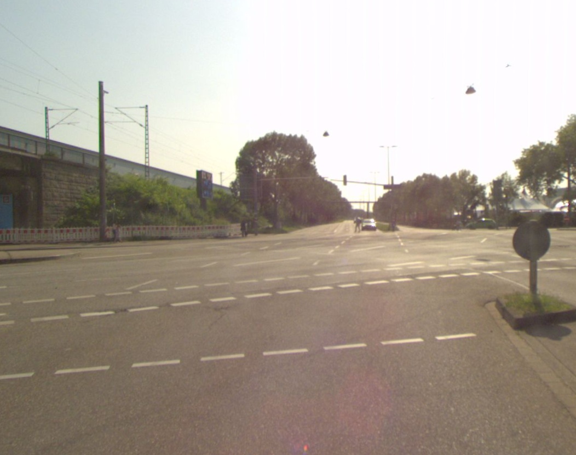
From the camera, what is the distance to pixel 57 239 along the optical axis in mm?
37336

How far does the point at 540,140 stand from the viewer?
67.9m

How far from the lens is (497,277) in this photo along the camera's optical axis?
11835mm

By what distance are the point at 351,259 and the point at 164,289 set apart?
742cm

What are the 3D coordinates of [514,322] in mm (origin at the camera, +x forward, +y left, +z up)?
(6644, -3213, -1345)

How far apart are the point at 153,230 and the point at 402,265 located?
94.8ft

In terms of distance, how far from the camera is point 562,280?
1150cm

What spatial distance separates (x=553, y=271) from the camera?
13252 mm

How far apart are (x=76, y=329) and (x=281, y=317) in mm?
3131

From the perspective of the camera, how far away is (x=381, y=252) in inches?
775

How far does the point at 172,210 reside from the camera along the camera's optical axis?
44873 millimetres

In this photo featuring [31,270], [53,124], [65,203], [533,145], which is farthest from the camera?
[533,145]

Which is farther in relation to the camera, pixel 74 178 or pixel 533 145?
pixel 533 145

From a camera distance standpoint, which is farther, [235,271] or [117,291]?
[235,271]

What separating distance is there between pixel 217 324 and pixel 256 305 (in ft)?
4.86

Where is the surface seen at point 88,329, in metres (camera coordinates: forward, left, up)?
(8.11, 2.95, -1.56)

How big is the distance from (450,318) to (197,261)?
12.7 metres

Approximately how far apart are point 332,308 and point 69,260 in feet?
49.2

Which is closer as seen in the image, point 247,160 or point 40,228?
point 40,228

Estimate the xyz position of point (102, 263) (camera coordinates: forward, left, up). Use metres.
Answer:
(19.47, 6.65, -1.31)

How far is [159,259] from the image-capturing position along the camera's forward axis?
67.3ft

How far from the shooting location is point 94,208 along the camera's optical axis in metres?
42.1

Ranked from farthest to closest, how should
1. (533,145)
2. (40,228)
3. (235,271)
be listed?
1. (533,145)
2. (40,228)
3. (235,271)
